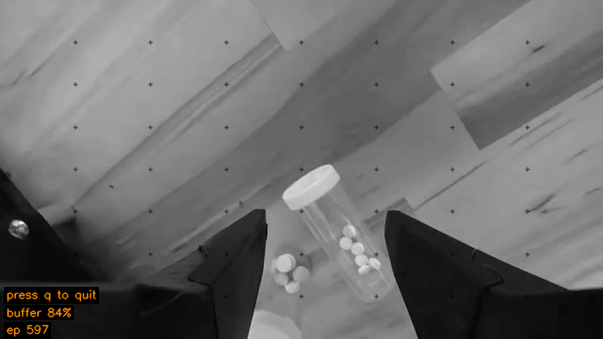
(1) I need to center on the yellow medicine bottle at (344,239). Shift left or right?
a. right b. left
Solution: a
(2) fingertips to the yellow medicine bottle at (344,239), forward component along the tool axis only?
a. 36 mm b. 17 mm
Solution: a
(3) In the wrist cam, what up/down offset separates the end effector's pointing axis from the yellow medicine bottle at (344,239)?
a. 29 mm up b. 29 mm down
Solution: b
